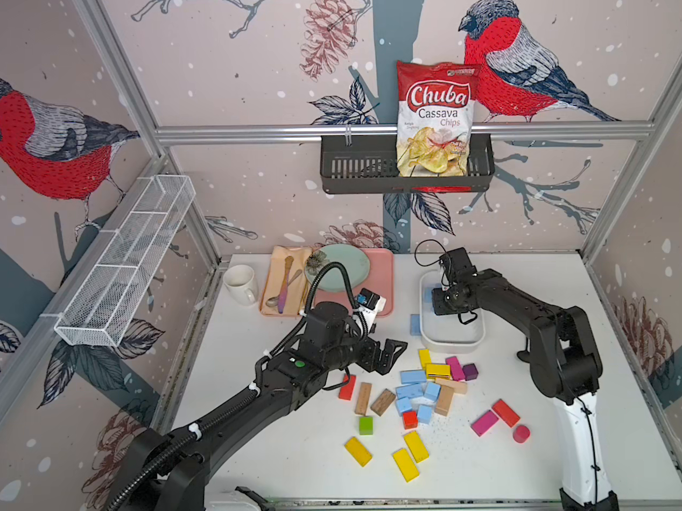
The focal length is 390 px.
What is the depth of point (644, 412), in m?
0.91
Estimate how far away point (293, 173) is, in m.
1.05
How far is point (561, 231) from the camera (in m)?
1.21
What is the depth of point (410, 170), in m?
0.89
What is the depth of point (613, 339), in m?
1.04
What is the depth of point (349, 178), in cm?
94.1
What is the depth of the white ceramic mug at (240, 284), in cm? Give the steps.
Opposite edges: (237, 264), (244, 305)
Physical size: about 11.7 cm
Size in the image = sqrt((244 - 237)^2 + (305 - 264)^2) = 42 px
Depth = focal length * physical size / size in the image = 390 * 11.7 / 42 = 108.6 cm
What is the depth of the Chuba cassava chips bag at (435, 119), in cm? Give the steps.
Opposite edges: (395, 119), (475, 119)
Physical size: about 17.4 cm
Size in the image = 475 - 395 = 80 px
Depth = focal length * physical size / size in the image = 390 * 17.4 / 80 = 84.8 cm
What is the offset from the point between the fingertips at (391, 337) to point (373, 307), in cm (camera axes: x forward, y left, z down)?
-9.4, 3.5, -6.7
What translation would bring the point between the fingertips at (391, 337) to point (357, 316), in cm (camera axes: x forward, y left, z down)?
-11.6, 6.4, -5.2
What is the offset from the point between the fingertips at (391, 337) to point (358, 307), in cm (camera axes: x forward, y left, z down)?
-12.1, 6.1, -6.8
